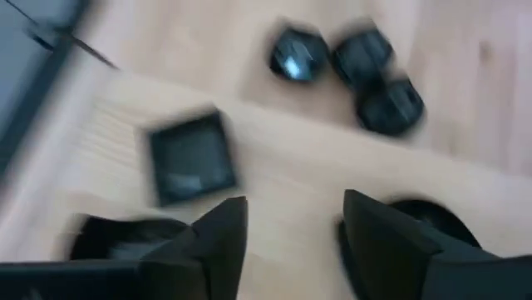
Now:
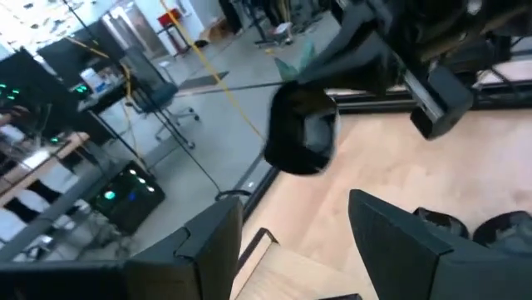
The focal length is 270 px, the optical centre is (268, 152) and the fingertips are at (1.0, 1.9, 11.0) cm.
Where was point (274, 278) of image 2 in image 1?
[111, 108]
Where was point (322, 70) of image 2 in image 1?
out of view
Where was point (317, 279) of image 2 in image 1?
[169, 100]
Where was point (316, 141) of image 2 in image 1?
out of view
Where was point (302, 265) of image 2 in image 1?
[149, 88]
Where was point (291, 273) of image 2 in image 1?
[134, 100]
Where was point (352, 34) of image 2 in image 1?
out of view
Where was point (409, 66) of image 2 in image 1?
out of view
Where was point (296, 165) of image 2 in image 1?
out of view
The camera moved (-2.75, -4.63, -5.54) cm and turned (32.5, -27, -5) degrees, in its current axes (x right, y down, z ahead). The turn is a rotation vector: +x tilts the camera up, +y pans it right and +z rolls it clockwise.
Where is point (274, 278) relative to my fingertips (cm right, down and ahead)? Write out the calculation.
Match in image 1: (111, 108)
Lens distortion: small
Corrected for the turn = (111, 108) rotated by (-32.5, 27, 5) degrees = (248, 258)
Parallax in x = 248 - 274 = -26 px
Pixels from centre = 248 - 268 = -20 px
Depth = (focal length × move right - pixels from centre × move ahead) / parallax = (270 × (-2.75) - (-20) × (-5.54)) / (-26) = (-742.5 - 110.8) / (-26) = -853.3 / (-26) = 32.8 cm
Right of the camera = (x - centre x) × depth / focal length = (274 - 268) × 32.8 / 270 = 0.7 cm
Down from the camera = (y - centre y) × depth / focal length = (278 - 152) × 32.8 / 270 = 15.3 cm
From the fingertips = (right, down, depth) - fingertips = (0.7, 15.3, 32.8) - (1.0, 1.9, 11.0) = (-0.3, 13.4, 21.8) cm
Would closing now pinch that exact spot? no
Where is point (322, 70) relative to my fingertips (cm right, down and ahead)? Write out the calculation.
Match in image 1: out of view, so can't triangulate
Depth ≈ 23.2 cm
Right of the camera = (x - centre x) × depth / focal length = (322 - 268) × 23.2 / 270 = 4.6 cm
Down from the camera = (y - centre y) × depth / focal length = (70 - 152) × 23.2 / 270 = -7.0 cm
From the fingertips = (right, down, depth) - fingertips = (4.6, -7.0, 23.2) - (1.0, 1.9, 11.0) = (3.6, -8.9, 12.2) cm
Would closing now pinch that exact spot? no
